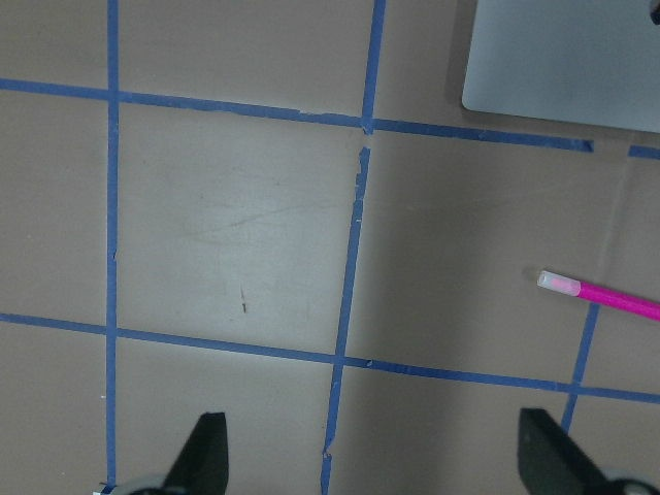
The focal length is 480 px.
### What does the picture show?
A pale surface marked into a grid with blue lines, with a bright pink stick-like object at the right, part of a flat grey object at the top right, and dark gripper fingers at the bottom.

### Tell me the distance between the camera and the pen located at (597, 294).
Roughly 17.7 in.

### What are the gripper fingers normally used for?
They are used to grasp and hold objects.

### How far into the scene is the point located at (567, 51), counting from the camera?
Roughly 16.0 in.

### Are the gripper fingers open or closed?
Open

